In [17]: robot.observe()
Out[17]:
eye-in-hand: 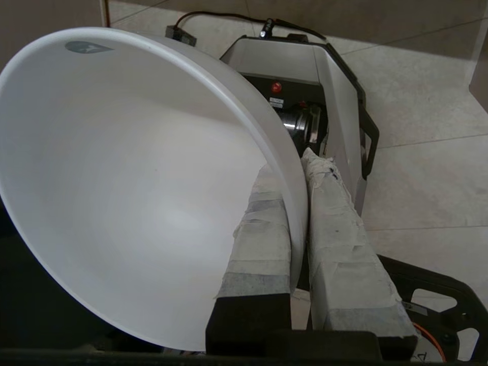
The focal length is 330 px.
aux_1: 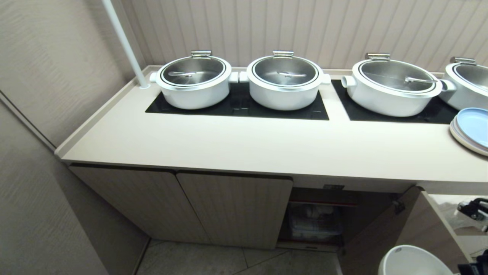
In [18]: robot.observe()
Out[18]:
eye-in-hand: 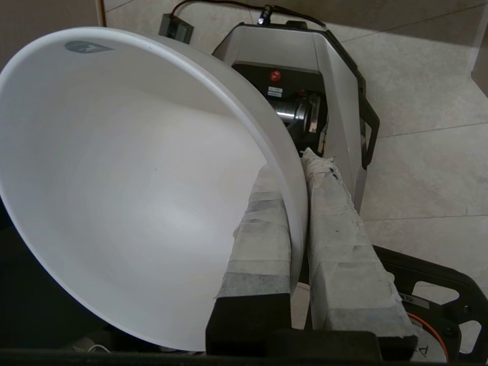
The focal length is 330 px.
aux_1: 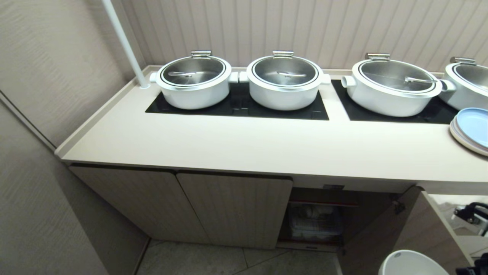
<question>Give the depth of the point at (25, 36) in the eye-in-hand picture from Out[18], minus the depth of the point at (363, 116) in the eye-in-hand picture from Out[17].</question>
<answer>8.6 inches</answer>
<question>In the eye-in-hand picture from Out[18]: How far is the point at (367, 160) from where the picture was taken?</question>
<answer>38.4 inches</answer>
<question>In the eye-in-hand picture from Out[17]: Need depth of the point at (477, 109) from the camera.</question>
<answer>37.9 inches</answer>
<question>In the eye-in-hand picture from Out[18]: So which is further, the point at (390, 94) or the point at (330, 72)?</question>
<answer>the point at (390, 94)</answer>
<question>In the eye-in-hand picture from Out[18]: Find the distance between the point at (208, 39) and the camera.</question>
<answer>48.0 inches</answer>
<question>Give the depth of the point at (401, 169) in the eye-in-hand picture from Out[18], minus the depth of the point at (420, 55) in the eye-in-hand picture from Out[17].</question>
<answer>7.0 inches</answer>
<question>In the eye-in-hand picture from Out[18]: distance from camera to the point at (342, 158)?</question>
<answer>36.9 inches</answer>
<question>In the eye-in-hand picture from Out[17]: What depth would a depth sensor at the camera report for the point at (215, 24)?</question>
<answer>47.0 inches</answer>
